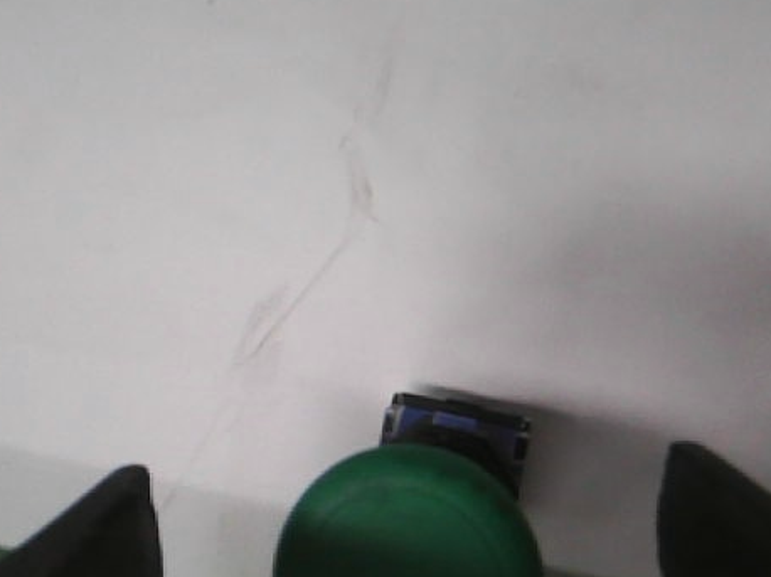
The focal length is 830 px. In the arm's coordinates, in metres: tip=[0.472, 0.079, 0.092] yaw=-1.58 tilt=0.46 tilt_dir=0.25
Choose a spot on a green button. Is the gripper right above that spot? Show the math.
Green button: at (409, 572)
Spot straight below the gripper: (421, 519)
Gap right in the image ≈ -0.002 m
Gap up in the image ≈ -0.007 m
Image right, in the arm's axes = (cos(yaw), sin(yaw)) = (cos(-1.58), sin(-1.58)) = (-0.009, -1.000)
Image up, in the arm's axes = (-sin(yaw), cos(yaw)) = (1.000, -0.009)
Move = gap right · image right + gap up · image up = -0.002 · (-0.009, -1.000) + (-0.007) · (1.000, -0.009) = (-0.007, 0.002) m
Target = tip + move = (0.472, 0.079) + (-0.007, 0.002) = (0.465, 0.081) m
Distance to move = √((-0.007)² + 0.002²) = 0.007 m
Lined up (within 0.02 m)? 0.007 < 0.02, so yes
